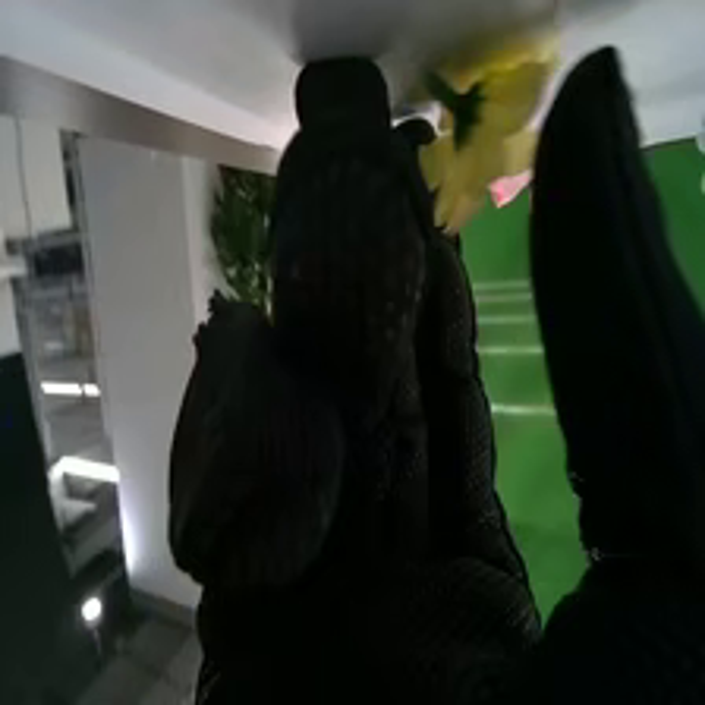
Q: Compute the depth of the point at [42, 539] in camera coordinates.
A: 66.0 centimeters
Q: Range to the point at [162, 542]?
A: 296.4 centimeters
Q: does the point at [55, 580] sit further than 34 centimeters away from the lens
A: yes
